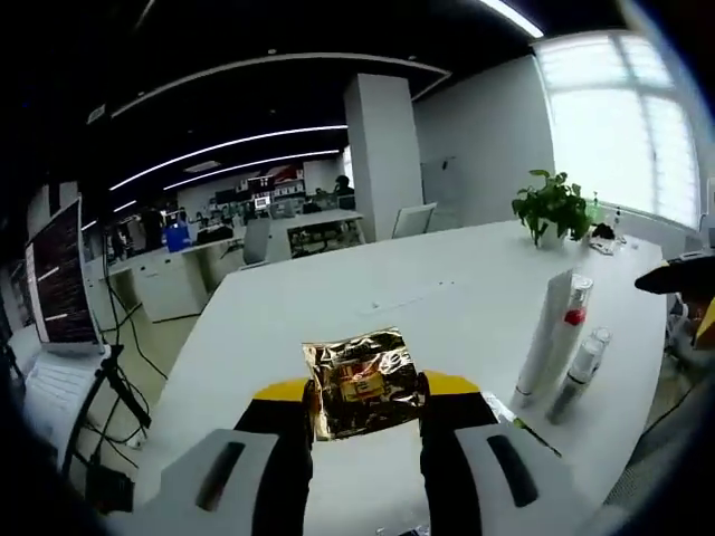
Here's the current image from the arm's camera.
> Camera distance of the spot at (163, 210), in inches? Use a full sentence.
Seen from the camera, the spot at (163, 210) lies at a depth of 168.5 in.
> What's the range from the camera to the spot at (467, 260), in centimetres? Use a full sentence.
The spot at (467, 260) is at a depth of 77.0 cm.
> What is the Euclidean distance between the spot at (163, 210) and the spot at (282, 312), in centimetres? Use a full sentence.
The estimated distance from the spot at (282, 312) to the spot at (163, 210) is 630.9 cm.
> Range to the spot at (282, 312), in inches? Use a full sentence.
The spot at (282, 312) appears at a camera distance of 22.5 in.
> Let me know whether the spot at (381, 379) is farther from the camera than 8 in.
Nope.
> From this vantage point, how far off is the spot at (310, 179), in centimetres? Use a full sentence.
The spot at (310, 179) has a depth from the camera of 519.4 cm.
